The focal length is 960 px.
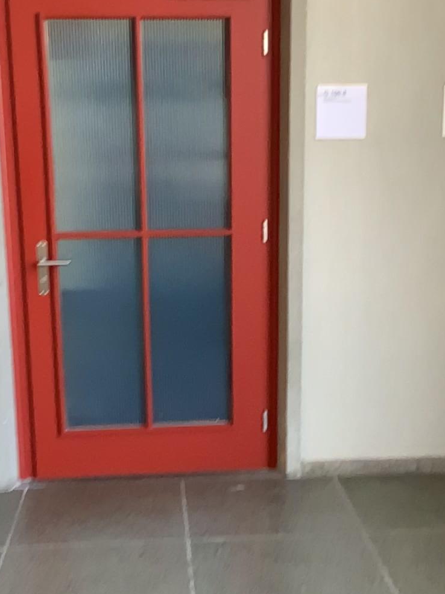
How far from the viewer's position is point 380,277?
4.20 meters

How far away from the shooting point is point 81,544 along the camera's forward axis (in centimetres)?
362

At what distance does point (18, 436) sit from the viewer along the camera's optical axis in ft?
13.9

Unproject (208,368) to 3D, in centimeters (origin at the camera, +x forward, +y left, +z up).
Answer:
(430, 6, -32)

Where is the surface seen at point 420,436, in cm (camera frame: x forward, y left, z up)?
(437, -91, -64)

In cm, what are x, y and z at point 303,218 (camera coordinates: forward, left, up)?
(411, -34, 33)

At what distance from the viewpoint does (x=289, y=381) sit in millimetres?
4233

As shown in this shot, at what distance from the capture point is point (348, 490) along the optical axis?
164 inches

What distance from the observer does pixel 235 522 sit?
3834 millimetres

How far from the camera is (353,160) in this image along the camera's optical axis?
13.5ft

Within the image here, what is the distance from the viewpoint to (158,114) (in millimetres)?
4084

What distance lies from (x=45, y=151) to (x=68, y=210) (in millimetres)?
261

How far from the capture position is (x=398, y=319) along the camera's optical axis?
13.9 ft
